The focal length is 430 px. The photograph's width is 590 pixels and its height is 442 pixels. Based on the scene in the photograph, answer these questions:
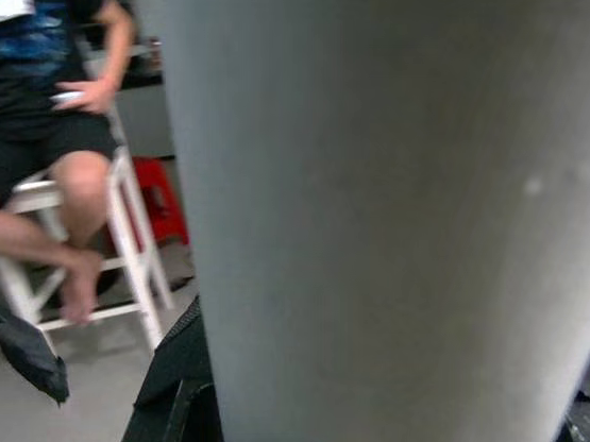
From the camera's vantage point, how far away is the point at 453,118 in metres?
0.04

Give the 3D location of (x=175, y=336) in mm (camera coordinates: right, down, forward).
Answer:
(-23, 22, 82)

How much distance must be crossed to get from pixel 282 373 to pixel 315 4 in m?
0.05

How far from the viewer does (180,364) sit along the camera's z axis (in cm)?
6.9

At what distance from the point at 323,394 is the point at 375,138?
3.7 cm

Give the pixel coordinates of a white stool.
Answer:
(121, 243)

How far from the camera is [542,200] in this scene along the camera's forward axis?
46 millimetres

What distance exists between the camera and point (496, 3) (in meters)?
0.04

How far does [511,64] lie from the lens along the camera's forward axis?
0.140ft

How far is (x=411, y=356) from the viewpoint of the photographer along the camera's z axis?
0.06 metres

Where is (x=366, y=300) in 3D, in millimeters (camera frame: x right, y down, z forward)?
(9, 10, 52)

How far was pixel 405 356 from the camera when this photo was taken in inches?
2.16

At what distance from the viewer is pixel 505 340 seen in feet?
0.17

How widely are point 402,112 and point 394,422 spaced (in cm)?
4.4

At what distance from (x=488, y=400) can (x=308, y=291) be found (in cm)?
2.9
